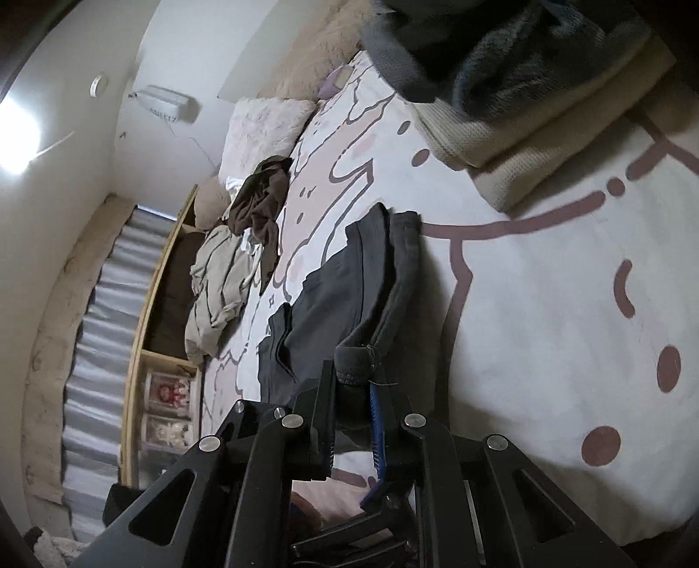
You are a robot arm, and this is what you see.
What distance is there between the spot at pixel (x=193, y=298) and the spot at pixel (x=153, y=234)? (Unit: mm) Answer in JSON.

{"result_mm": 709}

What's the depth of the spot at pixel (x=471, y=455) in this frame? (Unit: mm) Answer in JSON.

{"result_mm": 62}

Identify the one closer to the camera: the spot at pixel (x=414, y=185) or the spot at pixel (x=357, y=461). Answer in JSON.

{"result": "spot at pixel (x=357, y=461)"}

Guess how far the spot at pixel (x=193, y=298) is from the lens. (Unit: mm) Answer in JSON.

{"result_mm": 1006}

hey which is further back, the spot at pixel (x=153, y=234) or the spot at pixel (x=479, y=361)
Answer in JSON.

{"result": "spot at pixel (x=153, y=234)"}

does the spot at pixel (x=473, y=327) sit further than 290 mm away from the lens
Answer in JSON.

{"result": false}

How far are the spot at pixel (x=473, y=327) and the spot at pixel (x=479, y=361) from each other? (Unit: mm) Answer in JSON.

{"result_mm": 21}

